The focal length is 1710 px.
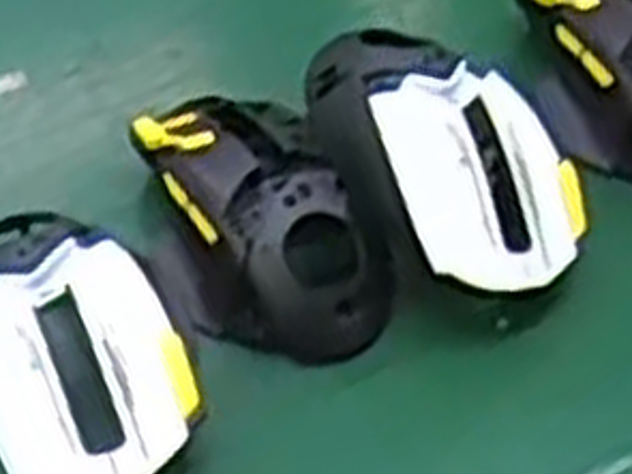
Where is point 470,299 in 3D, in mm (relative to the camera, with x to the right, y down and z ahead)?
(51, 21, 566)

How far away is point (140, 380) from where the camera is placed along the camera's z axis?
20.08 inches

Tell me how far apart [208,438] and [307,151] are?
0.112 meters

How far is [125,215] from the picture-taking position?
0.588 metres

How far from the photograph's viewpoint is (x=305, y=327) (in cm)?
55.0

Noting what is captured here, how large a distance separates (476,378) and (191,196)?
0.363 feet

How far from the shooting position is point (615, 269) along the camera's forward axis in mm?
589

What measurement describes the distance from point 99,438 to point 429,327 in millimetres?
120

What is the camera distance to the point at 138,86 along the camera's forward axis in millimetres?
641

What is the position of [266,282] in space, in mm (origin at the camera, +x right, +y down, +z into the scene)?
(-16, 15, 552)

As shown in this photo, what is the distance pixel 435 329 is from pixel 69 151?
0.490 ft

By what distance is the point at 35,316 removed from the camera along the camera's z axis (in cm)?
51.8

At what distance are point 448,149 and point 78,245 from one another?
123 millimetres

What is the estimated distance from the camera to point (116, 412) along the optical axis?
506 mm

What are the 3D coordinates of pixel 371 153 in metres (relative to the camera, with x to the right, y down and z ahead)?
(0.018, -0.027, 0.558)

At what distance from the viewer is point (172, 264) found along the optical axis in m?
0.576

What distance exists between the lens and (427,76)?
57.3 centimetres

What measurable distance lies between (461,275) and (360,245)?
0.113 feet
